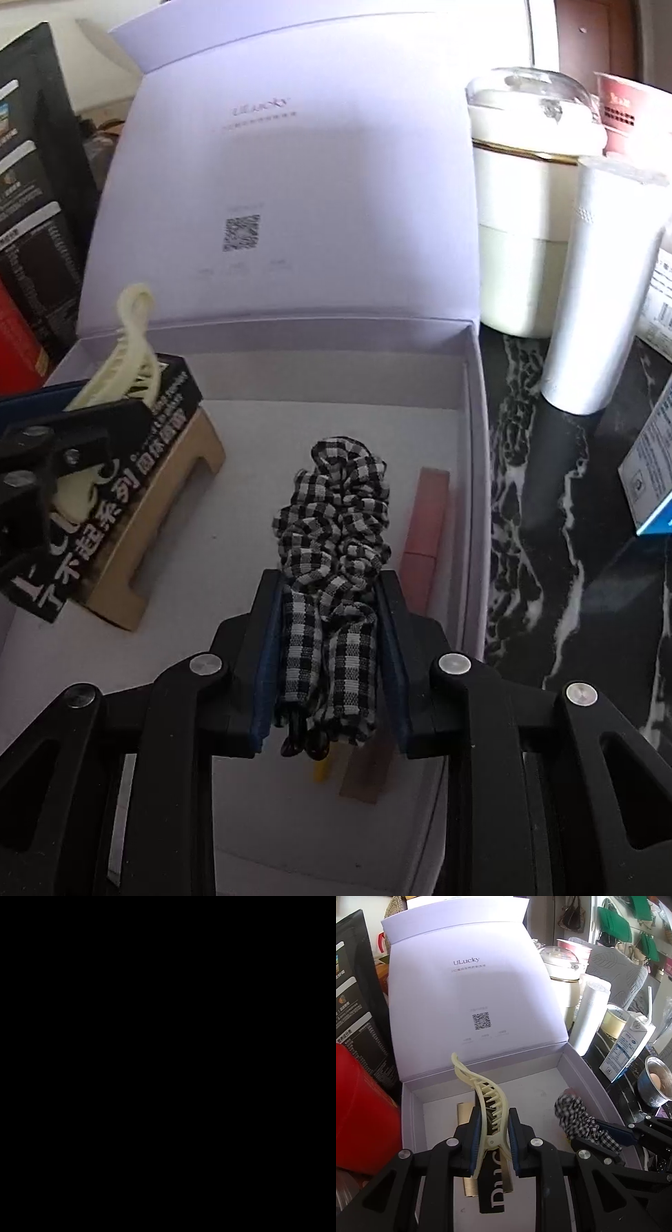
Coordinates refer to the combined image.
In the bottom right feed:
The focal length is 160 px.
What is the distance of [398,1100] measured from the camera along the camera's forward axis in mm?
195

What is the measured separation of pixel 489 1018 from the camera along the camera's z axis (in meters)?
0.180

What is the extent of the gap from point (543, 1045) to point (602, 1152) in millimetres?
142

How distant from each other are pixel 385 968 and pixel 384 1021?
239 millimetres

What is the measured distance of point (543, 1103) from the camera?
20.7 centimetres

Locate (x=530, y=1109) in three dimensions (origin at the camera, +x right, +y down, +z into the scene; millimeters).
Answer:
(35, 59, 201)

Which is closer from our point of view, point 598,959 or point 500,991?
point 500,991

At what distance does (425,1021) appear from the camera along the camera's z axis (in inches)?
6.45

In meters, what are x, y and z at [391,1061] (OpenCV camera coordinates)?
(-0.151, -0.005, 0.176)

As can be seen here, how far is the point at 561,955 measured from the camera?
0.645 feet

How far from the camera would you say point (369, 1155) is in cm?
7.8

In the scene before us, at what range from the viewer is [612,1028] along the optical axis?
30.8 centimetres

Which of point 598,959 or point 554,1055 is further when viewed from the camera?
point 598,959

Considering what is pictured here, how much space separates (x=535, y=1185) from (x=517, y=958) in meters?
0.290

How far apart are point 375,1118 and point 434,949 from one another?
0.722 feet

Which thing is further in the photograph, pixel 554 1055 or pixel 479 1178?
pixel 554 1055

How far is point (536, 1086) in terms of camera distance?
22.3 cm
